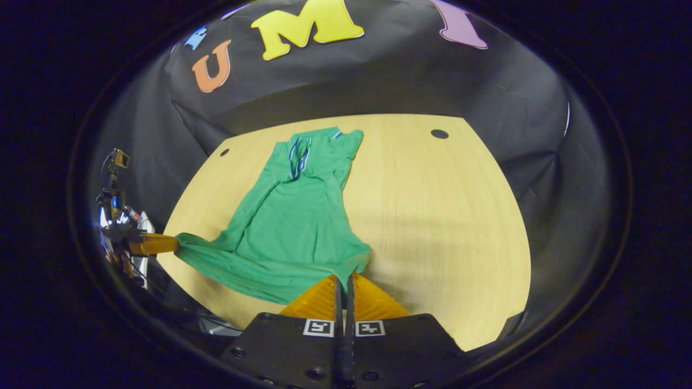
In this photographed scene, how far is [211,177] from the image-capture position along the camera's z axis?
49.5 centimetres

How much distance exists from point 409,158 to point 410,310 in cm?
35.0

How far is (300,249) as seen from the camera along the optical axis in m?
0.277

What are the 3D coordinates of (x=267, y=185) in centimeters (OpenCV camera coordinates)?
(-18.9, -3.6, 38.2)

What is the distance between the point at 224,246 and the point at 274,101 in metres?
0.567

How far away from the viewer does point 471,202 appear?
27.5 centimetres

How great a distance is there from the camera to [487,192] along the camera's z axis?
0.279 m

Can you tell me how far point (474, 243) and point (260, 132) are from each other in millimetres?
835

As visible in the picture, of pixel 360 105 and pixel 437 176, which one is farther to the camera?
pixel 360 105

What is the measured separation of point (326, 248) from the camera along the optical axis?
273 mm

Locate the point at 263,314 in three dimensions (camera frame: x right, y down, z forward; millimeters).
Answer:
(-43, 67, 61)

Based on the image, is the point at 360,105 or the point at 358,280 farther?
the point at 360,105

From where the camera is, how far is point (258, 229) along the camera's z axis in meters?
0.313

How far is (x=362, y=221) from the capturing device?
0.972ft

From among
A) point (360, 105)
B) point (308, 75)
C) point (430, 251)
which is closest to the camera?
point (430, 251)

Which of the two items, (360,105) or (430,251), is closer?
(430,251)

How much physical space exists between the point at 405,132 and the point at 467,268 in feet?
1.393

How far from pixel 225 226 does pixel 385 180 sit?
1.278ft

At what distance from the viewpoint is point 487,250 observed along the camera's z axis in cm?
21.1

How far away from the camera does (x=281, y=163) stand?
431mm

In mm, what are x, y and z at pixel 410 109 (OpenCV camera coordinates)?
(216, -346, 491)

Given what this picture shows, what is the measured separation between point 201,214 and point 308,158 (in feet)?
1.265

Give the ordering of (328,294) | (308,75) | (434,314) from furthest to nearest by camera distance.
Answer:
(308,75), (434,314), (328,294)
